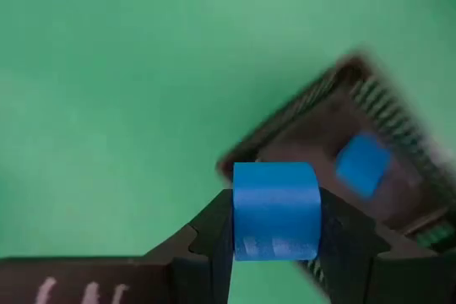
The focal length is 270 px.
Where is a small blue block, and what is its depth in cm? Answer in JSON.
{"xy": [276, 209], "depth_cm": 8.9}
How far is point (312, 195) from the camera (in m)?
0.09
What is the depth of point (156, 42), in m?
0.22
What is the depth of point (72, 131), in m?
0.26
